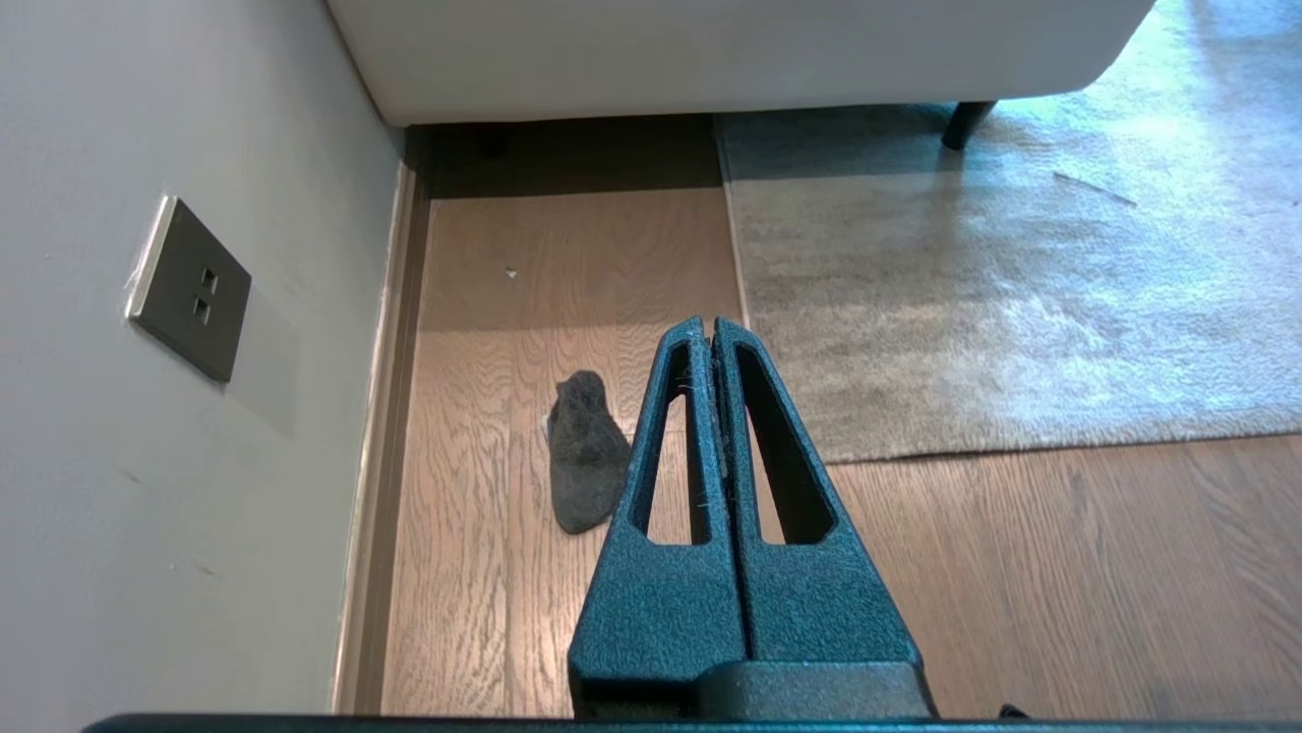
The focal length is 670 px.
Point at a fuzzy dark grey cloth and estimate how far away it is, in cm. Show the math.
Pixel: (590, 449)
Opposite edges: (585, 370), (593, 527)
Apparent span = √((593 − 585)² + (527 − 370)²) = 157 px
Actual span ≈ 16.2 cm
Depth = focal length × actual span ÷ apparent span = 670 × 16.2 ÷ 157 = 69.1 cm
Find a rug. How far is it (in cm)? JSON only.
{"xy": [1028, 291], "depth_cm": 82.1}
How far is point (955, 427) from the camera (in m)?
0.74
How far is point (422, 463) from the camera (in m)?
0.72
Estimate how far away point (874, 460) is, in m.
0.73
